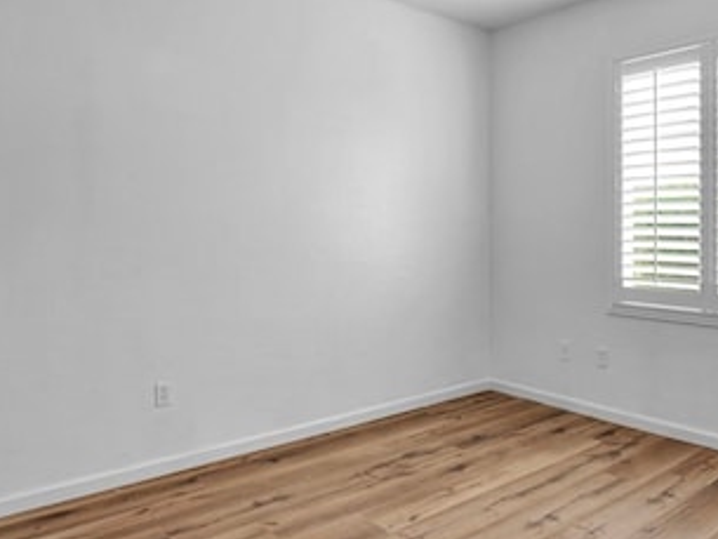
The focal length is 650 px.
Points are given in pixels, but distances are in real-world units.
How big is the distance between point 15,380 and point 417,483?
72.7 inches

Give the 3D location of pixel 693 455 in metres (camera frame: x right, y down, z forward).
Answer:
(1.80, 1.00, 3.29)

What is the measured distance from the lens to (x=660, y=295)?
3603 millimetres

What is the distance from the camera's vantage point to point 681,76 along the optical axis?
3417 millimetres

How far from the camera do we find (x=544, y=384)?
4.42 meters

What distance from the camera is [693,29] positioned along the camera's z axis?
333 centimetres

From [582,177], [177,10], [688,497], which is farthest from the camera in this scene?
[582,177]

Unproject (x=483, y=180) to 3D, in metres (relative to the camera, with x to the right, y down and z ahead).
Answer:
(0.96, -0.67, 4.73)

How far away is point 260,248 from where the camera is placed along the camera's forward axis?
3.75 metres

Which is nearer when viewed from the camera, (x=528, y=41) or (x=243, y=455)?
(x=243, y=455)

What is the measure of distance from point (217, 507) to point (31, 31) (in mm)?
2256

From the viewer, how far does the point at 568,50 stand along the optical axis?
4116 mm

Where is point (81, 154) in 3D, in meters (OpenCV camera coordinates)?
(-1.24, -0.54, 3.21)

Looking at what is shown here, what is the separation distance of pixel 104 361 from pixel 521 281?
2680 millimetres

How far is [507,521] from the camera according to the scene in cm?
273

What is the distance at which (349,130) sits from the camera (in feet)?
13.3

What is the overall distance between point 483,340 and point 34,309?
9.52 ft

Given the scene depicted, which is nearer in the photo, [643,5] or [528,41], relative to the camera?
[643,5]

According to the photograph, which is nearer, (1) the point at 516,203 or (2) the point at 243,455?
(2) the point at 243,455

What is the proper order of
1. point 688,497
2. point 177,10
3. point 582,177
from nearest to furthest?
point 688,497
point 177,10
point 582,177

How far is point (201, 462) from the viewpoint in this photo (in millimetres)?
3601

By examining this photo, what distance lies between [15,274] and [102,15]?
125cm

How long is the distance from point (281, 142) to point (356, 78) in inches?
27.0
